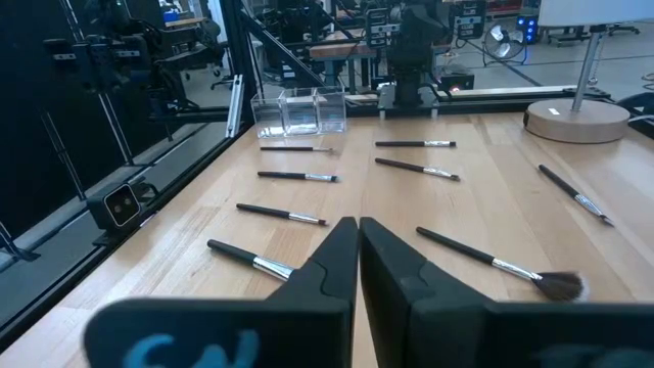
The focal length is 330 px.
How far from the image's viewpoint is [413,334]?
0.199ft

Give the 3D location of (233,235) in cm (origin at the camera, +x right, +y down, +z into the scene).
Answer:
(-11.1, 6.3, 39.6)

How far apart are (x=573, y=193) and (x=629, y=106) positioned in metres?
0.331

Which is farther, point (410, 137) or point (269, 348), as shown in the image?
point (410, 137)

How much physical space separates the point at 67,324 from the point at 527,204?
1.627ft

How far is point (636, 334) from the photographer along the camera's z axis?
0.113ft

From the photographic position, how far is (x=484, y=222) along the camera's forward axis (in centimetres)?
36.9

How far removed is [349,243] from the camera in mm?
85

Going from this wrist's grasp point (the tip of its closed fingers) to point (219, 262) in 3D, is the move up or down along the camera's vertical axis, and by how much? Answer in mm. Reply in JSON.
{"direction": "down", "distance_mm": 67}

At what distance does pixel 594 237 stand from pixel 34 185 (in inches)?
107.84

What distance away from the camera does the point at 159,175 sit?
57.5cm

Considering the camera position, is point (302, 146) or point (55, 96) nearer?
point (302, 146)

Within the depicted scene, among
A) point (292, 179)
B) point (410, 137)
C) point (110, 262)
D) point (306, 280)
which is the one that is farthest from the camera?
point (410, 137)

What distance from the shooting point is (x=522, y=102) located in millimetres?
665

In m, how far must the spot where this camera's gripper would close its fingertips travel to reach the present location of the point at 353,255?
0.032

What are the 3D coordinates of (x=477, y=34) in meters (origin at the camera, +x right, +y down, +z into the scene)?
(0.250, -0.245, 0.538)

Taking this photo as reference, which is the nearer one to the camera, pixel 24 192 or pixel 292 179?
pixel 292 179

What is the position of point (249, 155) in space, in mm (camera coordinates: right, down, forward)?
(-141, -51, 614)

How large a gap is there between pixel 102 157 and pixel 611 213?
10.007 feet

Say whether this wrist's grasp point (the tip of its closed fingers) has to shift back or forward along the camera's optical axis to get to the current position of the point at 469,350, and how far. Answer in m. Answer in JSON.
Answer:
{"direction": "back", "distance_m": 0.067}

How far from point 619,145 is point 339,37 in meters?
1.844

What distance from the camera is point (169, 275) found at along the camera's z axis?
1.128ft

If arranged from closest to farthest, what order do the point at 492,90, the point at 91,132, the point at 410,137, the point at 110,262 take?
the point at 110,262 < the point at 410,137 < the point at 492,90 < the point at 91,132

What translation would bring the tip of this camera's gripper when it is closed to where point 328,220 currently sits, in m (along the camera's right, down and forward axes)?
(-0.007, 0.027, 0.295)

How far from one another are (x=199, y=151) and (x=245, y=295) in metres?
0.444

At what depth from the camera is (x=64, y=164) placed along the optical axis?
7.431ft

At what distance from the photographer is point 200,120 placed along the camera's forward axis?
31.23 inches
